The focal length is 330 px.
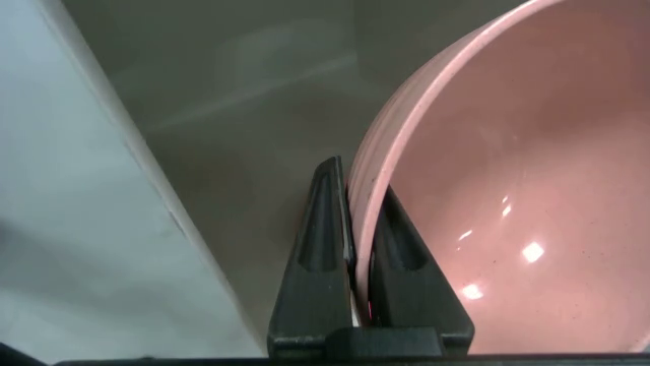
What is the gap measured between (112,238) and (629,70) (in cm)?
18.0

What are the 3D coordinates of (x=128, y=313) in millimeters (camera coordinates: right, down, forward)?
(-72, 46, 122)

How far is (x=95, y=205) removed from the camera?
0.090m

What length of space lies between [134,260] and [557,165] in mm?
174

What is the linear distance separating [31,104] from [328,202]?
2.76 inches

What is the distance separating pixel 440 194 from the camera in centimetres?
14.6

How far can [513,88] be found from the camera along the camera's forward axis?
0.127m

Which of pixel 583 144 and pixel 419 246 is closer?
pixel 419 246

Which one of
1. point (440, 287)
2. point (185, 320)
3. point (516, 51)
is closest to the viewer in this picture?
point (440, 287)

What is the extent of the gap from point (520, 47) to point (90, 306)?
168 mm

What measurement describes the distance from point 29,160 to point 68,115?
1.4cm

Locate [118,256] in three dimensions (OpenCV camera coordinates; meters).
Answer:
(-0.064, 0.021, 0.104)

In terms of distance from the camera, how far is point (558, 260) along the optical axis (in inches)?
5.93

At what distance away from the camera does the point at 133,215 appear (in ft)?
0.320

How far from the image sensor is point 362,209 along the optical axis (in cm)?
8.3

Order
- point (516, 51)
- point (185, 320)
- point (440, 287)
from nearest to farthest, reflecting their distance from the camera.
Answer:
1. point (440, 287)
2. point (516, 51)
3. point (185, 320)

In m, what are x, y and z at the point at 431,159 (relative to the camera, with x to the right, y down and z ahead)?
(0.044, -0.012, 0.137)

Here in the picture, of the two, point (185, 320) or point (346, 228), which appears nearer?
point (346, 228)

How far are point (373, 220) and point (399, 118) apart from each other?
1.03 inches

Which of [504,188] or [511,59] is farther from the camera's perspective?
[504,188]

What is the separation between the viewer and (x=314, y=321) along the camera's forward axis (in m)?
0.064

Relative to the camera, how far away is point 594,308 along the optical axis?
0.470 ft

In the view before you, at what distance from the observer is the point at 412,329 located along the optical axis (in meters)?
0.060
